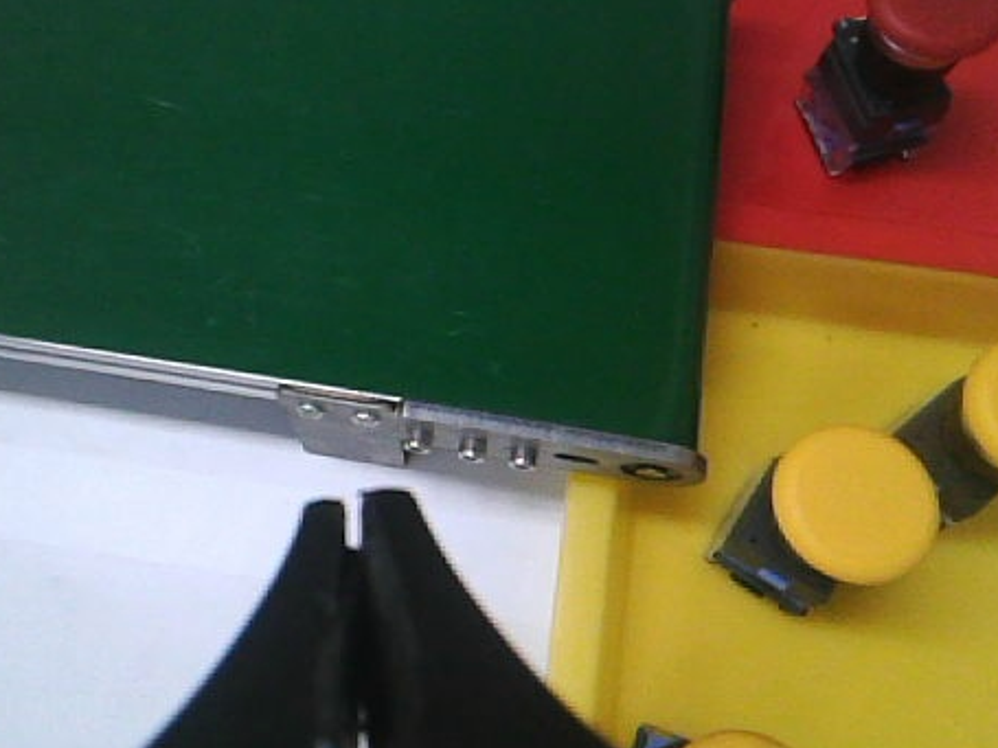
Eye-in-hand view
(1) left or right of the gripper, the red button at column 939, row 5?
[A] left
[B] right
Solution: B
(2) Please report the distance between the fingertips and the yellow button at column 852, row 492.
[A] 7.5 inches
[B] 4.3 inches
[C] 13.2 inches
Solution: A
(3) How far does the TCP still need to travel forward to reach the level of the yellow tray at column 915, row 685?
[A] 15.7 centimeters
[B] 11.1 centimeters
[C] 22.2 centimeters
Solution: A
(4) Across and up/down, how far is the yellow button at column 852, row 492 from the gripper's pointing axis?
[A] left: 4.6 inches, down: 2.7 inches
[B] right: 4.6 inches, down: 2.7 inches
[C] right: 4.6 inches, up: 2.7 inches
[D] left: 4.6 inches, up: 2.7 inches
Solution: B
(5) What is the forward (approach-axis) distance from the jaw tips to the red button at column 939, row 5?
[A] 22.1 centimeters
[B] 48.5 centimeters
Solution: A
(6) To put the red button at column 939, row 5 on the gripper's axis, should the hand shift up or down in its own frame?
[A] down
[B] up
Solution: B
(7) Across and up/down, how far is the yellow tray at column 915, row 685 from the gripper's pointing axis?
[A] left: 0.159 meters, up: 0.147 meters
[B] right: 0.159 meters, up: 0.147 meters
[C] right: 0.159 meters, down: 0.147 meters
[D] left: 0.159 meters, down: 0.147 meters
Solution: C
